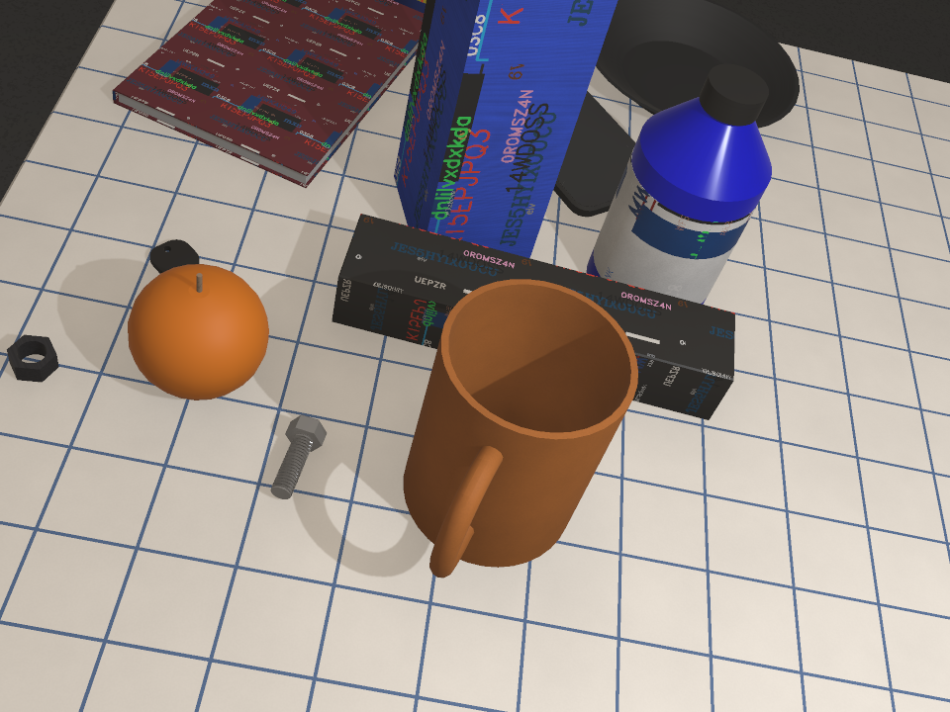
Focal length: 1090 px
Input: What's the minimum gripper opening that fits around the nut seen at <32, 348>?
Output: 0.8 inches
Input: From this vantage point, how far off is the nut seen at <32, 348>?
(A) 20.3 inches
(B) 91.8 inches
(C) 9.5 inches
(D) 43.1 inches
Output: (A) 20.3 inches
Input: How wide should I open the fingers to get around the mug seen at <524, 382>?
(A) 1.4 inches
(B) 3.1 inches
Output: (B) 3.1 inches
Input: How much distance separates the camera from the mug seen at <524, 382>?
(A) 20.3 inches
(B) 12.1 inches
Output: (A) 20.3 inches
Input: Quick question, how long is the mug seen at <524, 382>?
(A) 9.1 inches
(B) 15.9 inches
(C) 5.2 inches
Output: (C) 5.2 inches
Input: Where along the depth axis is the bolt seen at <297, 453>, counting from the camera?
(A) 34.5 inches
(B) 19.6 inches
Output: (B) 19.6 inches
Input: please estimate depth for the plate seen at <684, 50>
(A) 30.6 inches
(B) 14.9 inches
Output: (A) 30.6 inches
